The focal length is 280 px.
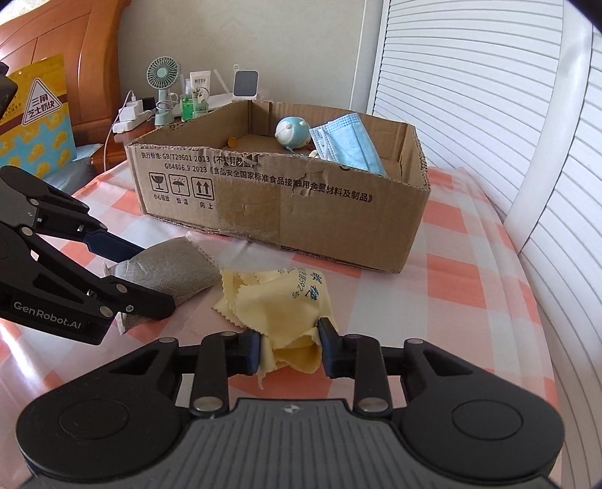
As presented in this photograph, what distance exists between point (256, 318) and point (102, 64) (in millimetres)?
871

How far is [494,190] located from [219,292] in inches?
17.27

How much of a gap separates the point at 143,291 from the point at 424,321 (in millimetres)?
182

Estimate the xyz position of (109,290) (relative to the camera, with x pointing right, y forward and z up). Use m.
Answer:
(-0.092, 0.118, -0.016)

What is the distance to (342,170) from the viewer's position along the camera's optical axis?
165 mm

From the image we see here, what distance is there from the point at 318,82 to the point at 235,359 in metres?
0.980

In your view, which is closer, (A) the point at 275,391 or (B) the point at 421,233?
(A) the point at 275,391

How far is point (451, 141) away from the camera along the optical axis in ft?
1.526

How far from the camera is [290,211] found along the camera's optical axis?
19.6 centimetres

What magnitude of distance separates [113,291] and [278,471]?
12.0cm

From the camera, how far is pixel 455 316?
18.1 centimetres

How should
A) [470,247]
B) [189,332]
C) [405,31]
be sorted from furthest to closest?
[405,31] > [470,247] > [189,332]

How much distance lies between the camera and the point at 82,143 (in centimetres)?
63.6

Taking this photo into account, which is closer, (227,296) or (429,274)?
(227,296)

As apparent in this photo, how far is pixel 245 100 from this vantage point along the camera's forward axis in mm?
369

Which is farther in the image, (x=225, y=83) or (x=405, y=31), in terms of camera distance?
(x=225, y=83)

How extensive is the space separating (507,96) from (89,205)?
2.000 ft

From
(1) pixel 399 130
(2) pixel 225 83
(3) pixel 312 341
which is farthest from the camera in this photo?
(2) pixel 225 83

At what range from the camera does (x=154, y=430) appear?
47 mm

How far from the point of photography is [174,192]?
21.8 cm

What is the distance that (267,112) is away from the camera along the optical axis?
1.255 feet

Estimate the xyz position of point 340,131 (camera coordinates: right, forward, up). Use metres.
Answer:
(0.042, 0.233, 0.114)

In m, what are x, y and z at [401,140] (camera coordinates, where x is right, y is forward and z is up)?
(0.152, 0.352, 0.165)
